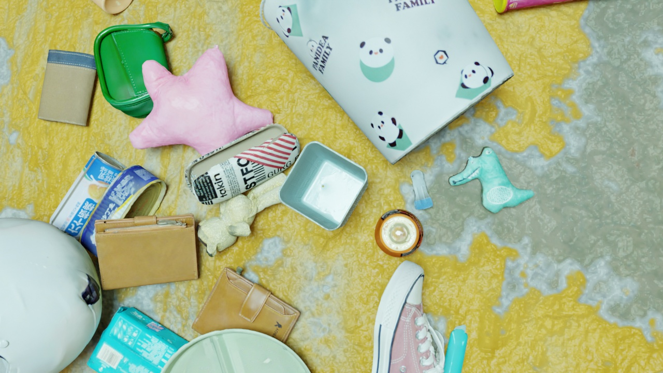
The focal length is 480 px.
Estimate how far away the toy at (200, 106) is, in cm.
68.5
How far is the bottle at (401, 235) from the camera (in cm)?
60.4
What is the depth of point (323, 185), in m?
0.596
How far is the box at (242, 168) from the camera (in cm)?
67.5
